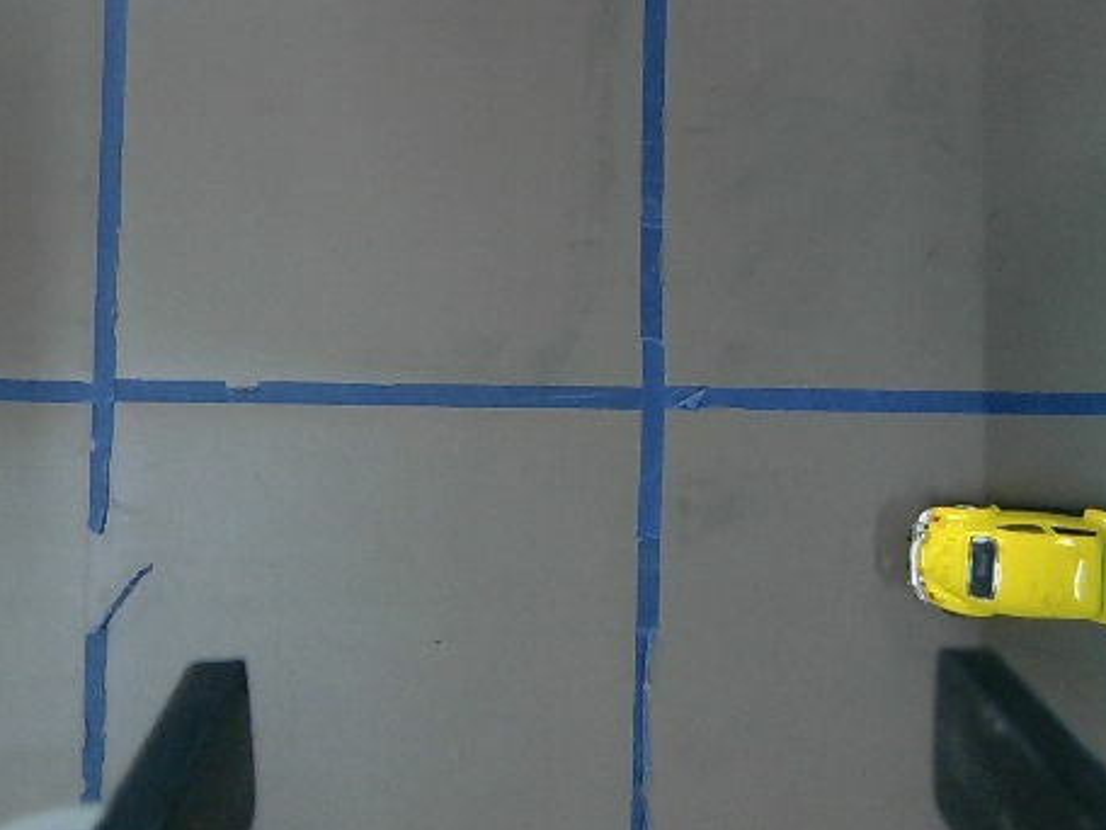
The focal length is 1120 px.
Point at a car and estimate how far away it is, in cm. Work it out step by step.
Position in the image: (985, 561)
Edges: (1035, 618), (1043, 514)
Apparent size = √((1043 - 1035)² + (618 - 514)²) = 104 px
Physical size ≈ 4.3 cm
Distance from the camera = focal length · physical size / apparent size = 1120 · 4.3 / 104 = 46.3 cm
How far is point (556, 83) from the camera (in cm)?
50.7
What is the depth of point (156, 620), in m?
0.50
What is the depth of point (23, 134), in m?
0.51
